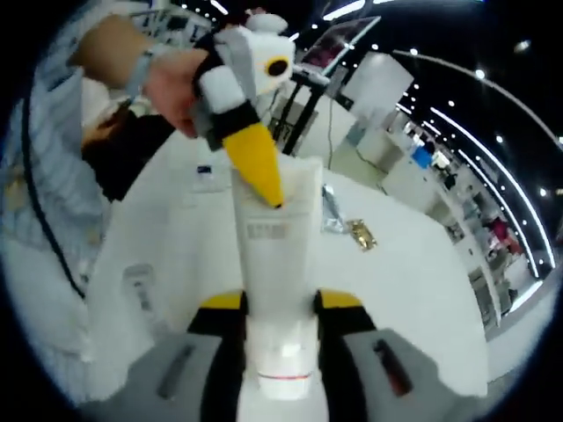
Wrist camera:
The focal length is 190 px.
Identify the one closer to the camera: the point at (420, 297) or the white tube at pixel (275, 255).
Of the point at (420, 297) and the white tube at pixel (275, 255), the shallower in depth is the white tube at pixel (275, 255).

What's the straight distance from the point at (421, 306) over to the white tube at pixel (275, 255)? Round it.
A string stretched from the point at (421, 306) to the white tube at pixel (275, 255) would measure 0.36 m.

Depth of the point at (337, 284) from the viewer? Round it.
The point at (337, 284) lies at roughly 0.22 m from the camera.

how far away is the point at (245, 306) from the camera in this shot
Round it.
The distance between the camera and the point at (245, 306) comes out to 0.10 m.

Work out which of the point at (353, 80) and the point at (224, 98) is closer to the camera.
Comparing the point at (353, 80) with the point at (224, 98), the nearer to the camera is the point at (224, 98).

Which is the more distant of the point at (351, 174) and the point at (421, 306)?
Looking at the point at (351, 174) and the point at (421, 306), the one further back is the point at (351, 174).

